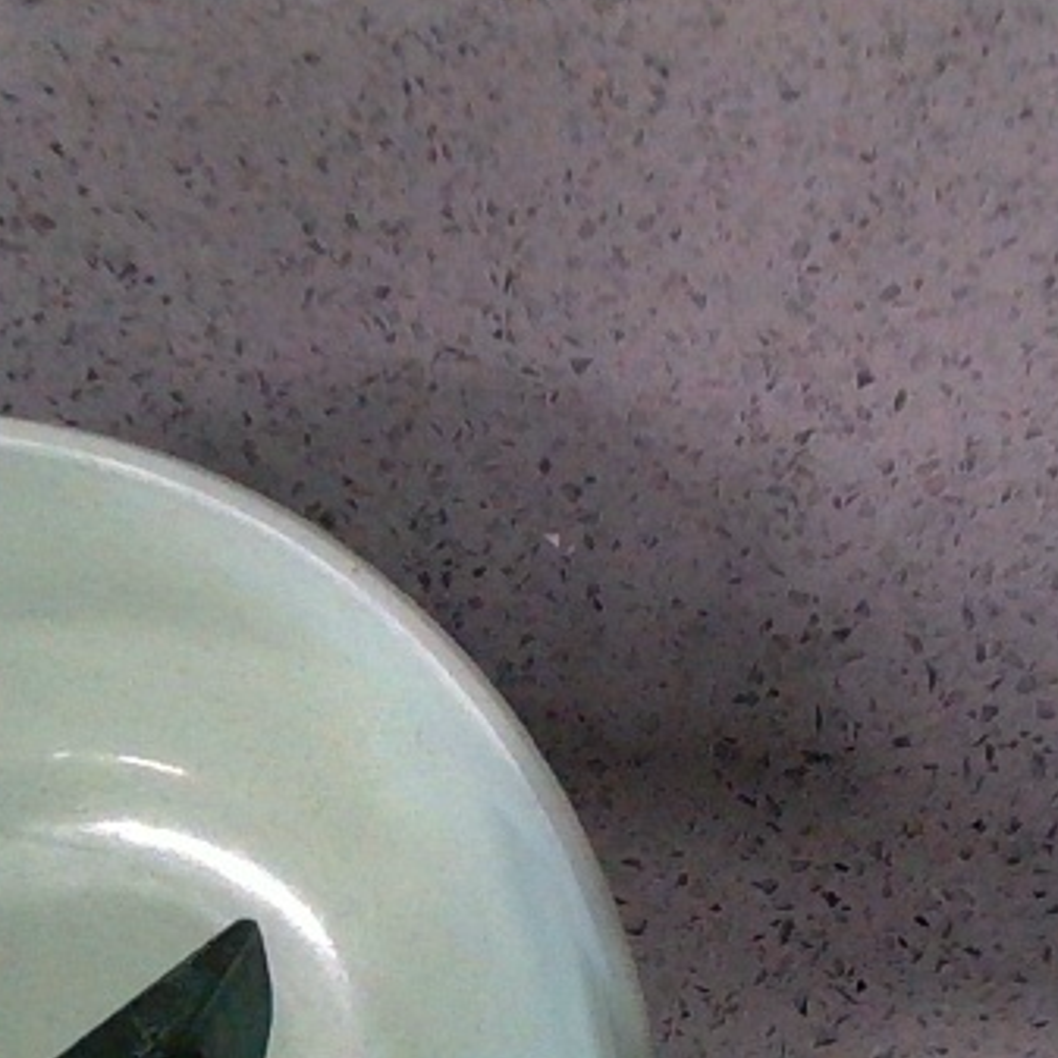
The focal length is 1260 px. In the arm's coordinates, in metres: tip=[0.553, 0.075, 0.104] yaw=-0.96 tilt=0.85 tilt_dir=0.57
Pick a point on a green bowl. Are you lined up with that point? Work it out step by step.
Green bowl: pixel (23, 707)
Going straight down, the gripper lands at: (692, 1001)
Gap right in the picture ≈ -0.074 m
Gap up in the picture ≈ 0.027 m
Picture right, in the arm's axes = (cos(yaw), sin(yaw)) = (cos(-0.96), sin(-0.96)) = (0.574, -0.819)
Picture up, in the arm's axes = (-sin(yaw), cos(yaw)) = (0.819, 0.574)
Move = gap right × picture right + gap up × picture up = -0.074 × (0.574, -0.819) + 0.027 × (0.819, 0.574) = (-0.020, 0.076) m
Goal = tip + move = (0.553, 0.075) + (-0.020, 0.076) = (0.533, 0.151) m
Length of the move = √((-0.020)² + 0.076²) = 0.079 m
Lined up (within 0.02 m)? 0.079 ≥ 0.02, so no
